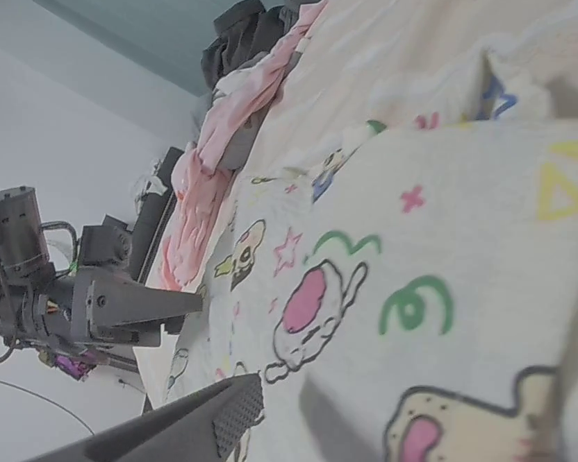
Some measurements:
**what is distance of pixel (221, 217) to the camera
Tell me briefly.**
501 mm from the camera.

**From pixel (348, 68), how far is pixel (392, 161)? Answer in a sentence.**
I get 213 mm.

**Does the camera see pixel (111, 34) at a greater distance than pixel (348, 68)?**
Yes

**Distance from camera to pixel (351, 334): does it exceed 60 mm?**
Yes

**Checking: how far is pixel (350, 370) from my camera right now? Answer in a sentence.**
Its depth is about 113 mm.

